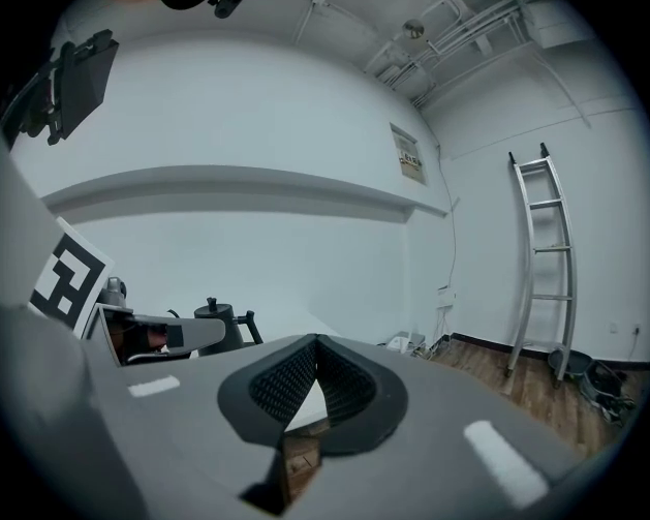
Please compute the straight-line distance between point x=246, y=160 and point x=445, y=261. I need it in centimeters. 190.1 centimeters
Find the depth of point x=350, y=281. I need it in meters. 0.985 meters
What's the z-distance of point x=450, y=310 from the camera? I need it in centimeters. 144.2 centimeters
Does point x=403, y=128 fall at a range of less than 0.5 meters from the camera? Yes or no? no
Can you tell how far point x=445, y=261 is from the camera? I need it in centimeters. 143.8 centimeters
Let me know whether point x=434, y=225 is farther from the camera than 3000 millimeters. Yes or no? no
